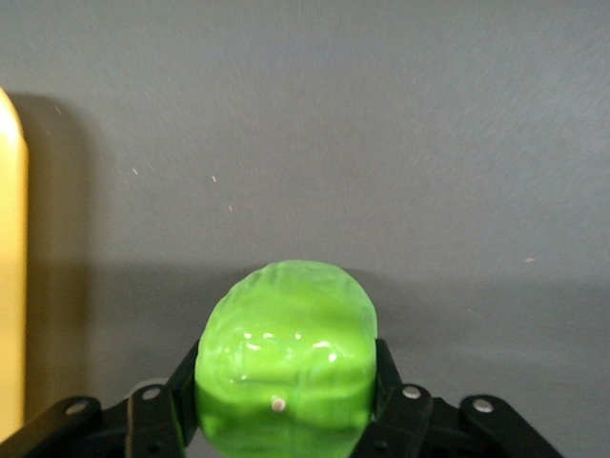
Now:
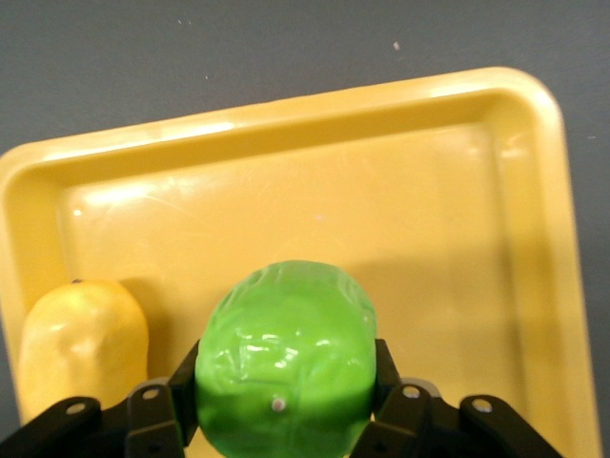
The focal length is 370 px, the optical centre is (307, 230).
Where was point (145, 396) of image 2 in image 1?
on the gripper
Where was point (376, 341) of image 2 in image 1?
on the gripper
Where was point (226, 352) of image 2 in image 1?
moved
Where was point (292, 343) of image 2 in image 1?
moved
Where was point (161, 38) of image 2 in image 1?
out of view
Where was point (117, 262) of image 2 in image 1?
out of view
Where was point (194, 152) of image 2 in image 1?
out of view
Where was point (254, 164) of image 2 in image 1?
out of view
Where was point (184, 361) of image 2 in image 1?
on the gripper
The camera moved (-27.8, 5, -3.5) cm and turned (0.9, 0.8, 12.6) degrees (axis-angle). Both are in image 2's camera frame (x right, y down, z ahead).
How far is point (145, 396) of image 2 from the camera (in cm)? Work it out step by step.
Match in image 1: it moves with the camera, so can't triangulate
Depth ≈ 11.2 cm
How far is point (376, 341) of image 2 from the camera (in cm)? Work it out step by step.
Match in image 1: it moves with the camera, so can't triangulate
Depth ≈ 14.6 cm
